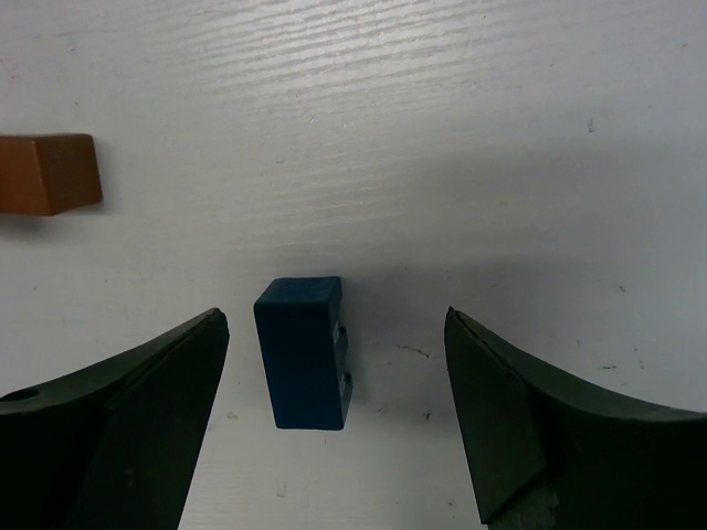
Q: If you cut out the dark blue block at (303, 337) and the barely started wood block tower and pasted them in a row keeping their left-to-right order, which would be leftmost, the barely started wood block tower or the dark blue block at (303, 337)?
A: the barely started wood block tower
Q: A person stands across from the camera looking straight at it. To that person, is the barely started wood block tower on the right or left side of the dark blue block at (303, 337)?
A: right
